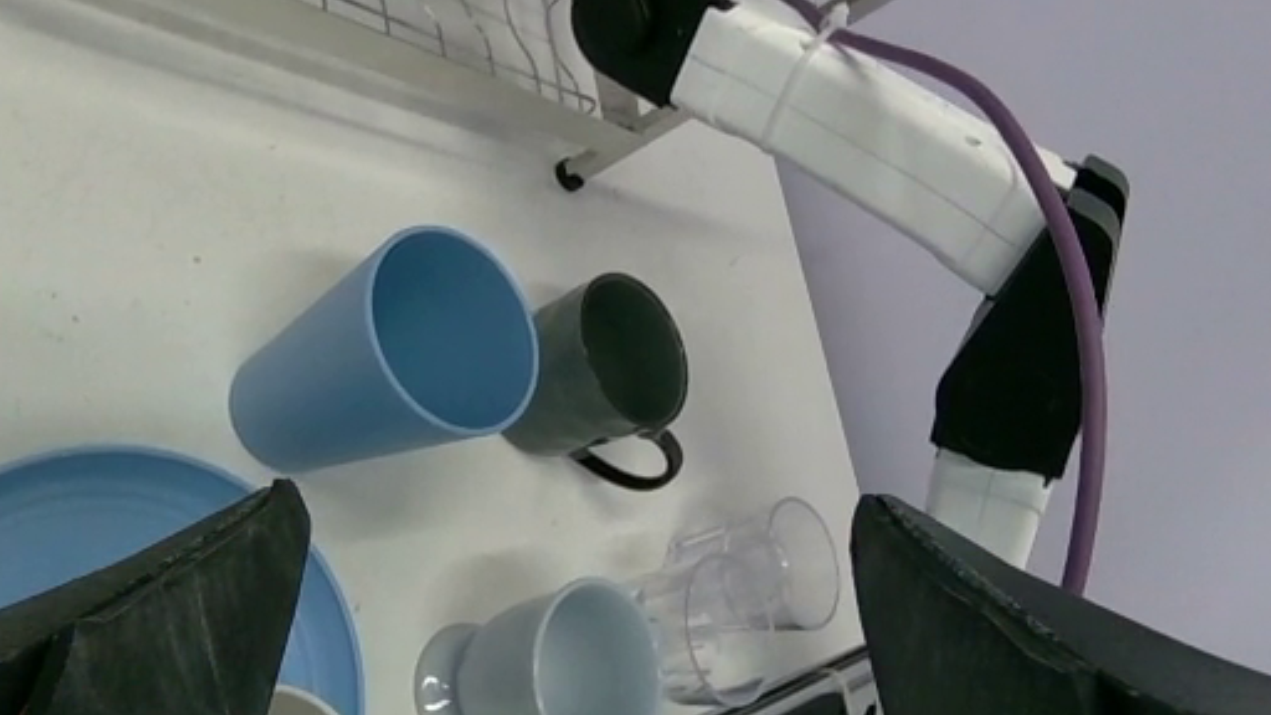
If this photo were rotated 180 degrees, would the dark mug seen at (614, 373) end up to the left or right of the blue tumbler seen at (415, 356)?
left

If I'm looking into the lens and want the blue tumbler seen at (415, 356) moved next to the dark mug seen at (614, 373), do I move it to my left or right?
left

